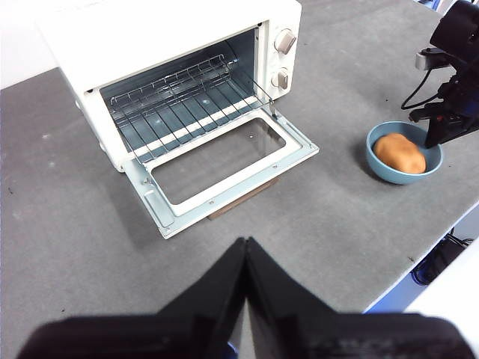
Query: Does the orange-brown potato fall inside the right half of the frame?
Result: yes
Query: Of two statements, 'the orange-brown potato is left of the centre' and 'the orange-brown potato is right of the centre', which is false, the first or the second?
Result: the first
